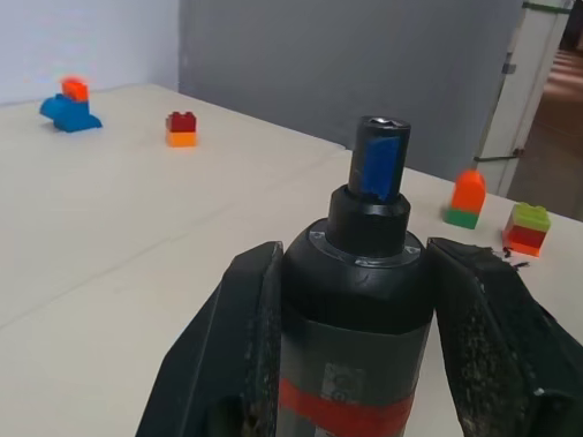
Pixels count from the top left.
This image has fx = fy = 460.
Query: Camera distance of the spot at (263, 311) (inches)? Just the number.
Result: 2.9
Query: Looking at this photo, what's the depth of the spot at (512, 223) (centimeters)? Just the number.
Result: 43.6
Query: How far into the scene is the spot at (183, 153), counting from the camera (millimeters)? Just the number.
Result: 580
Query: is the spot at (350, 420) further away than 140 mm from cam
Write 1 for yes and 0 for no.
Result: 0
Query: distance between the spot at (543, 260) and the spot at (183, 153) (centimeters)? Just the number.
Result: 42.3
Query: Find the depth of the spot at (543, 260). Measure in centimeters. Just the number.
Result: 42.0
